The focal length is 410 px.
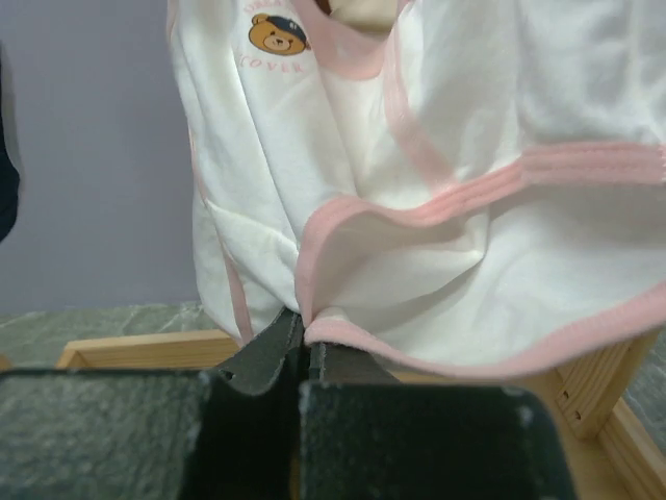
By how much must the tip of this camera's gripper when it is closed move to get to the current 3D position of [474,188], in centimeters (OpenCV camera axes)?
(5.9, -4.2, 0.3)

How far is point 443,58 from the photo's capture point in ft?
0.499

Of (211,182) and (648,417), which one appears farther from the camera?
(648,417)

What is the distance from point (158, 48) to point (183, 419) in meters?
0.479

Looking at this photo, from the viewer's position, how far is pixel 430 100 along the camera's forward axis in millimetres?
154

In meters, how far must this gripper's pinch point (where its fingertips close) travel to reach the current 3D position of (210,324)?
0.444

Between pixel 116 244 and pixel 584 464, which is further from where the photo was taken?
pixel 116 244

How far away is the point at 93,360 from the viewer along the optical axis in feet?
1.560

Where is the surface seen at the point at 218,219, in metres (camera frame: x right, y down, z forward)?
(-0.040, -0.012, 0.144)

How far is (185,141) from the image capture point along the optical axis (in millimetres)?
474

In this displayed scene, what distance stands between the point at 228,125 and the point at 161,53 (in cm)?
35.2

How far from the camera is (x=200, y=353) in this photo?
0.475 m

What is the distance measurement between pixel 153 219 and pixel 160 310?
0.139m

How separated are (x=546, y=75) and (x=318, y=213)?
98 millimetres

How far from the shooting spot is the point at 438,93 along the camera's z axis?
0.153 m

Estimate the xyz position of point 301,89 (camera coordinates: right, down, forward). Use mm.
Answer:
(-10, -54, 133)

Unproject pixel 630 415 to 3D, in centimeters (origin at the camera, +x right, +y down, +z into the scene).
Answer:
(26.0, 14.1, 35.1)

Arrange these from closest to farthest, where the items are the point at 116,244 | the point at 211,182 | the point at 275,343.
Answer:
the point at 275,343 < the point at 211,182 < the point at 116,244

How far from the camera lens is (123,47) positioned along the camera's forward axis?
419 mm

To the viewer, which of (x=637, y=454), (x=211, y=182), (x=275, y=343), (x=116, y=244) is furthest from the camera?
(x=116, y=244)

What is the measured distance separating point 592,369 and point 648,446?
67 mm

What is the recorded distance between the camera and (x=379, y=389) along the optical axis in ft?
0.109

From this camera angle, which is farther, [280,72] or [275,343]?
[280,72]

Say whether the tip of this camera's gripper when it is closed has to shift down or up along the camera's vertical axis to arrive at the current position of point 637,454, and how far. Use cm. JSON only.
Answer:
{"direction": "down", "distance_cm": 14.9}

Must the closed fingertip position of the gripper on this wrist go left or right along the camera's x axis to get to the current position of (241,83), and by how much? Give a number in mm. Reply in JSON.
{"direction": "left", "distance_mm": 25}

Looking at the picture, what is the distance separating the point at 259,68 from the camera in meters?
0.135
